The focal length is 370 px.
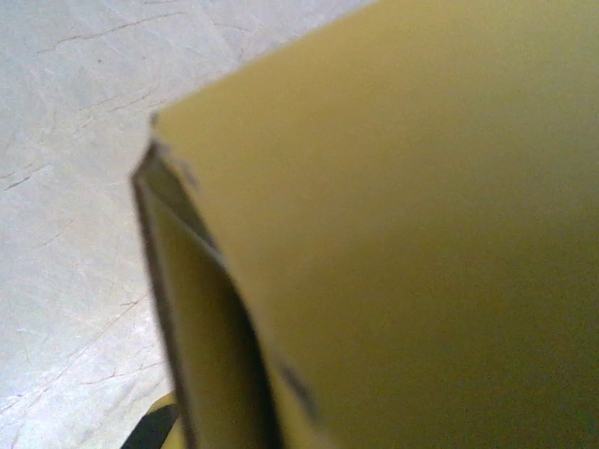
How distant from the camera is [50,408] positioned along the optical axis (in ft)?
0.57

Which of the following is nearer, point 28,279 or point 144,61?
point 28,279

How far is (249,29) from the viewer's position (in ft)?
0.72

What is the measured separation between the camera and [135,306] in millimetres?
197

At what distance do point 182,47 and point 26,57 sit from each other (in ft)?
0.24

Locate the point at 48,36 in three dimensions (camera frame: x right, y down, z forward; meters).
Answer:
(-0.102, -0.079, 0.150)

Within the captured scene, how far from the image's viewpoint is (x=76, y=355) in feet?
0.58

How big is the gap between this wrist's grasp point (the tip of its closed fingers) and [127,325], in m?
0.14

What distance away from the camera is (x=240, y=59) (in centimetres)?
22.0

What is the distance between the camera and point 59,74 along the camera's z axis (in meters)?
0.15

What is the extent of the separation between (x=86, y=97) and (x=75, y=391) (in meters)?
0.14

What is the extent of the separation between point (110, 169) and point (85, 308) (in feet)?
0.23

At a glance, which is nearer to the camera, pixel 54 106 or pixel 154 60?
pixel 54 106

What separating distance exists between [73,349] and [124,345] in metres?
0.03

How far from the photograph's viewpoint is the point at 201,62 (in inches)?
7.95

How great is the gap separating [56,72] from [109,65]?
23 mm

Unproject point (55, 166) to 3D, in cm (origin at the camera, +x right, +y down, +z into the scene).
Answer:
(-10.5, -2.6, 16.0)

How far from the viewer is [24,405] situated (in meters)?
0.17

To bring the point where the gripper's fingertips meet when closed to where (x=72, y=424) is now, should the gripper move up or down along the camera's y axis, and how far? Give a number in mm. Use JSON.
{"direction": "down", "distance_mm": 65}

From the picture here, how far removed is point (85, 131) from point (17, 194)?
0.04 meters

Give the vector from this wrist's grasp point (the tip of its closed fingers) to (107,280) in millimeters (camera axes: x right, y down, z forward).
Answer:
(-95, -8, 91)

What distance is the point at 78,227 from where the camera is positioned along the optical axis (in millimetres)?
170

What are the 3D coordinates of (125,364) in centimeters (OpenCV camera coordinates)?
(-9.1, 7.5, 19.8)
